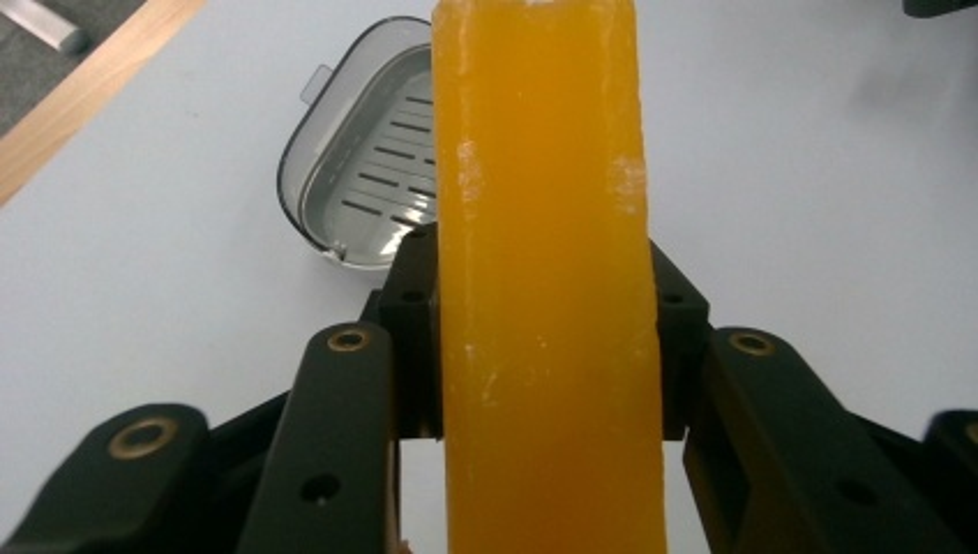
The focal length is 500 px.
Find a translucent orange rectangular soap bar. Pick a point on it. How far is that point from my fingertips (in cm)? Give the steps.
Where the fingertips would meet: at (511, 255), depth ≈ 10.8 cm
Translucent orange rectangular soap bar: at (543, 278), depth ≈ 7.6 cm
Ahead = object depth - fingertip depth = 7.6 - 10.8 = -3.2 cm
Right of the fingertips ≈ 0.3 cm
Down from the fingertips ≈ 0.5 cm
Total distance = √(ahead² + right² + down²) = √((-3.2)² + 0.3² + 0.5²) = 3.3 cm
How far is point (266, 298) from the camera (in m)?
0.263
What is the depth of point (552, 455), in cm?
7.4
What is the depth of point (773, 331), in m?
0.247
